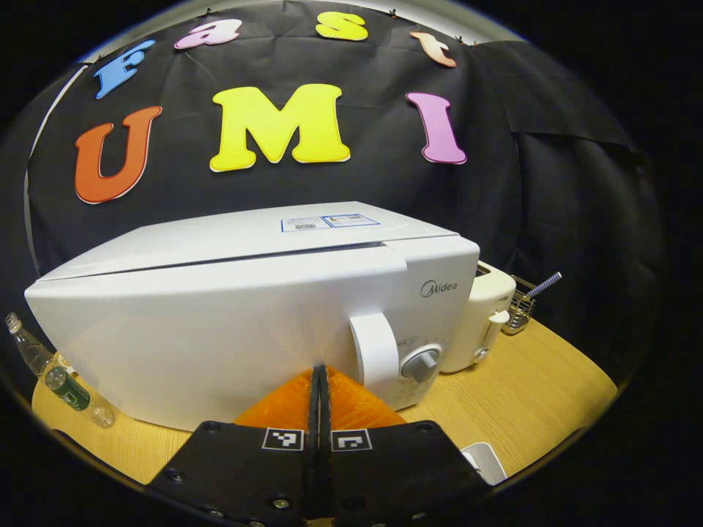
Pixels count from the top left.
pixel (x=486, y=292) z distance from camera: 9 inches
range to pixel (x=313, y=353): 5 inches
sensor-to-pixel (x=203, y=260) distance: 4 inches
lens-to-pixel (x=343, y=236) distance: 6 inches
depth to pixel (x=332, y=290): 5 inches
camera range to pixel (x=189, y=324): 4 inches
